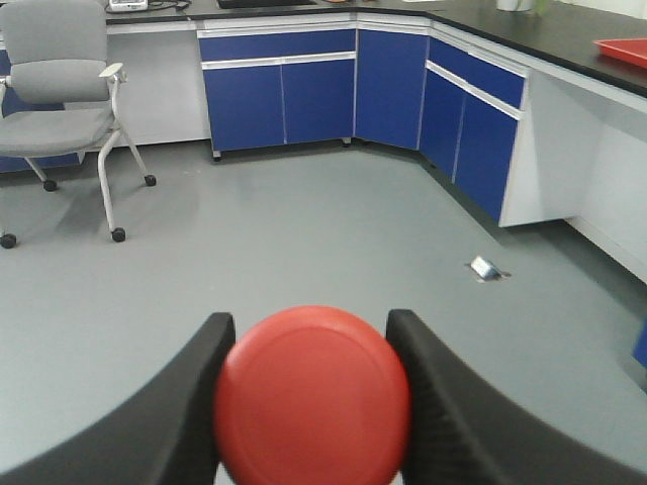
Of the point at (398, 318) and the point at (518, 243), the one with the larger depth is the point at (518, 243).
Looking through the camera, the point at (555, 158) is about 1.83 m away.
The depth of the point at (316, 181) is 2.51 m.
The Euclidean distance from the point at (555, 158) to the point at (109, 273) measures 1.71 m.
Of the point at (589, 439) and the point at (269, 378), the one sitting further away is the point at (589, 439).
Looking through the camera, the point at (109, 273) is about 1.89 m away.
